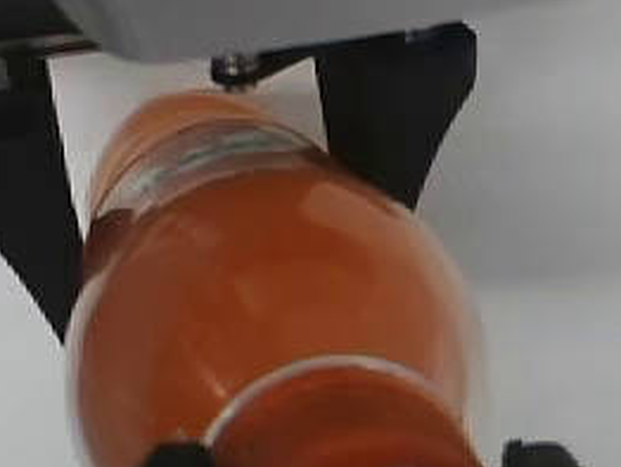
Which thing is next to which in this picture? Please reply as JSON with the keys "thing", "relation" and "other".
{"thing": "shiny orange container", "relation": "next to", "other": "black gripper fingers"}
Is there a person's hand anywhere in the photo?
No, none is visible.
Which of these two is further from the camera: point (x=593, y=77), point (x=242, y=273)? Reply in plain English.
My answer is point (x=593, y=77).
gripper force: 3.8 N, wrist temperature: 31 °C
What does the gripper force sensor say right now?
3.8 N
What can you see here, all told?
I can see a rounded, glossy orange container, the gripper's black fingers and grey body, and a pale background.
